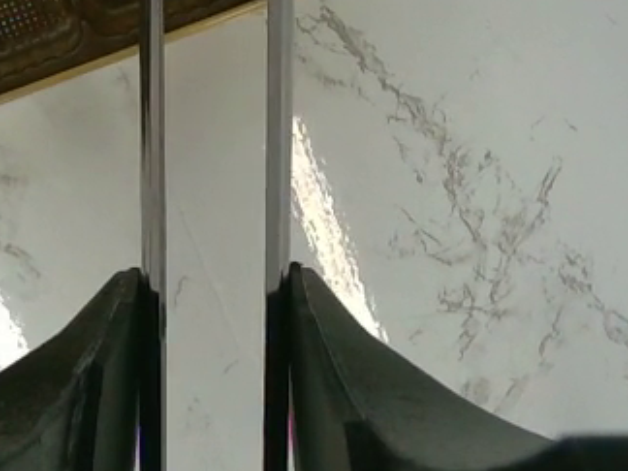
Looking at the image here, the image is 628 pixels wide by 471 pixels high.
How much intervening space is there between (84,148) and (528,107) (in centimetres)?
16.6

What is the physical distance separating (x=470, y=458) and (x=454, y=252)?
0.241 meters

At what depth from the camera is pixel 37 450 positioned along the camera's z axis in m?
0.064

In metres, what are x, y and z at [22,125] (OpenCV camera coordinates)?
(-0.099, -0.038, 0.248)

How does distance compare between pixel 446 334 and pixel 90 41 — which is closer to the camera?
pixel 90 41

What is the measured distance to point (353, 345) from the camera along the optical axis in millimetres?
105

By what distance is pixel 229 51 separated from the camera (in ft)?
0.857

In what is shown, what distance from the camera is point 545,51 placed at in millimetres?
293

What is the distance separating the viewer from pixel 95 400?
3.38 inches

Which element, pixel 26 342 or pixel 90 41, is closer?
pixel 90 41

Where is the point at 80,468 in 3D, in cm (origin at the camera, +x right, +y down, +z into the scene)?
(-2.4, 2.4, 7.6)

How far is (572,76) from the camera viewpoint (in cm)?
29.9

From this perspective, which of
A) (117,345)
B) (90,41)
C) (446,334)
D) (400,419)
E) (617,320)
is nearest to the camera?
(400,419)

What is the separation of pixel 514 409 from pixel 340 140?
0.137 m

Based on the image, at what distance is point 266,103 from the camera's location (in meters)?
0.273

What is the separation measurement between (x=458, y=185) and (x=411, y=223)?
0.023m

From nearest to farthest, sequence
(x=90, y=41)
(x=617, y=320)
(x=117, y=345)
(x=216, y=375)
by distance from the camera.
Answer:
(x=117, y=345) → (x=90, y=41) → (x=216, y=375) → (x=617, y=320)

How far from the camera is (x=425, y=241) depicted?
29.9cm

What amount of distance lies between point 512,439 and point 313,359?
3.5 cm

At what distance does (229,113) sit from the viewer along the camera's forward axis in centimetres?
26.6

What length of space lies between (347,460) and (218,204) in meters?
0.204

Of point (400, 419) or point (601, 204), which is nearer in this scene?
point (400, 419)

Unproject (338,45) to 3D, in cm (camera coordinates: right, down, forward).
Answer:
(0.8, -6.8, 27.1)
